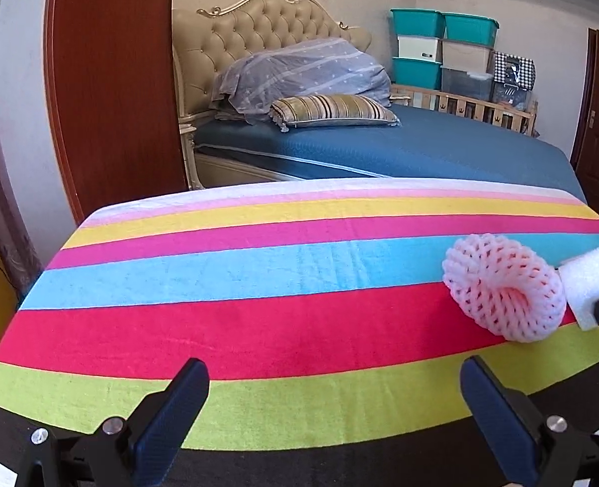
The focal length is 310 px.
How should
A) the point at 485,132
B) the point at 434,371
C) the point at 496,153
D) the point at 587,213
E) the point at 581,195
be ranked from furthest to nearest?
the point at 485,132 → the point at 496,153 → the point at 581,195 → the point at 587,213 → the point at 434,371

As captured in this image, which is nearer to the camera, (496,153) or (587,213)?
(587,213)

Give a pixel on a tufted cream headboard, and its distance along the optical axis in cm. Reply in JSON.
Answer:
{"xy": [267, 23], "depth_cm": 176.6}

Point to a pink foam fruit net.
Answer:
[505,291]

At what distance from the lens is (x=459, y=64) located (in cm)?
256.8

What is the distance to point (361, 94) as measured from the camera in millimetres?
1852

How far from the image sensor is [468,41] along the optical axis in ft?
7.727

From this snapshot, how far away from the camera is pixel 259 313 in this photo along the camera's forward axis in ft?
0.698

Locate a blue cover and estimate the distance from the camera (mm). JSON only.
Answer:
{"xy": [436, 147], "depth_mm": 1063}

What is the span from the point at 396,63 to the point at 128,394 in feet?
12.630

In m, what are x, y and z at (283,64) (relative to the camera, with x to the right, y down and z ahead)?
(-0.116, -1.015, 1.531)

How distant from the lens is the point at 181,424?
0.082m

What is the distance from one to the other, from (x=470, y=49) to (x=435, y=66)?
468 millimetres

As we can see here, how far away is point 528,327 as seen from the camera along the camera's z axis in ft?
0.491

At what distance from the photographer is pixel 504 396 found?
6.8 cm

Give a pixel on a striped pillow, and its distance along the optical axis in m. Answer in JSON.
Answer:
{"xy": [336, 110], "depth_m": 1.276}

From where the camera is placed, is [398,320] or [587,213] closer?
[398,320]

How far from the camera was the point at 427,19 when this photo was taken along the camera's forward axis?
250.8 cm

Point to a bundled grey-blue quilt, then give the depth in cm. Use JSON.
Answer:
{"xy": [306, 72], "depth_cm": 161.1}

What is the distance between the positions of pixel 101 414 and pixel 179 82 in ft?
6.258

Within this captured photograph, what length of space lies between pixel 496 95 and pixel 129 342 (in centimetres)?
354.7

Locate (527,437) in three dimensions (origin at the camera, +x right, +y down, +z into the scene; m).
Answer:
(0.057, 0.048, 0.050)

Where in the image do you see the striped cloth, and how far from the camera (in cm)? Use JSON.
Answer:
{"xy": [257, 296], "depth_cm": 22.7}
